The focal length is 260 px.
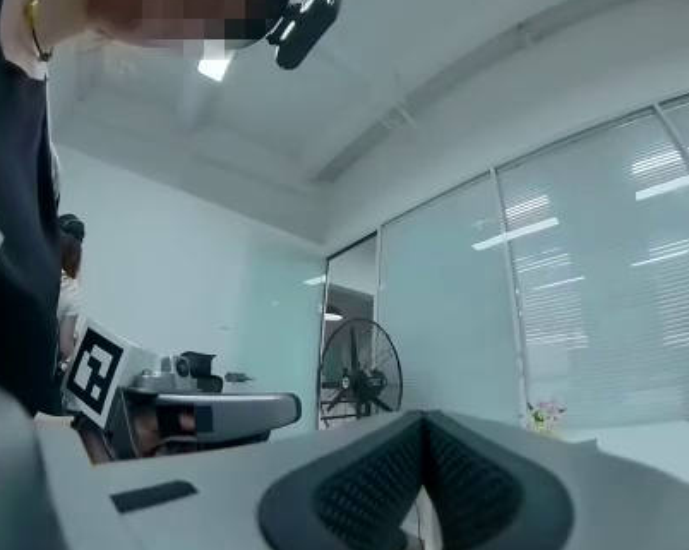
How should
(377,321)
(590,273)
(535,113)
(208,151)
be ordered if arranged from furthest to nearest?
(208,151) > (377,321) > (535,113) > (590,273)

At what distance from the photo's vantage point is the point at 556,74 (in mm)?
1068

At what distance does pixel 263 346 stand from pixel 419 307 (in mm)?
1398

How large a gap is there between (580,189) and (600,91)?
69.6 cm

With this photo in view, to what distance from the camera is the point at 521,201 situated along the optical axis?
3.855ft

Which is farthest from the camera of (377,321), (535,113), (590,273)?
(377,321)

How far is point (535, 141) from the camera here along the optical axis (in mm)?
1115

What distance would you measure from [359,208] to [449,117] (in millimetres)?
1152

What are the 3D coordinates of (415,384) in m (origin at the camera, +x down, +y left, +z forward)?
(0.676, -0.409, 1.456)

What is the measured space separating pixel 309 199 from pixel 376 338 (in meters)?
1.779

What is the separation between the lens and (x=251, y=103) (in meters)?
2.193

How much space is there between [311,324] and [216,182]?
1594 millimetres

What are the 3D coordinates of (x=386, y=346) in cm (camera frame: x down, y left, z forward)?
(49.7, -27.5, 172.4)

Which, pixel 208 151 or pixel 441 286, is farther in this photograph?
pixel 208 151

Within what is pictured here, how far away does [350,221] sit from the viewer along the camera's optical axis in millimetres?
2527

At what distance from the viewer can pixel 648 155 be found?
0.602 metres

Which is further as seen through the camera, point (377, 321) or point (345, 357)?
point (377, 321)

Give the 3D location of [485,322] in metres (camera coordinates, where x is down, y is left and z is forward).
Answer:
(0.254, -0.726, 1.188)

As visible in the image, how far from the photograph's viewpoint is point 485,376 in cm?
110.8

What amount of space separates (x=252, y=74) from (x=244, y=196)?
1.079 meters

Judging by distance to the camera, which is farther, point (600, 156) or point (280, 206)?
point (280, 206)

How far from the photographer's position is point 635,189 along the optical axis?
65.8 cm

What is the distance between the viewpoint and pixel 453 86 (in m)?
1.829
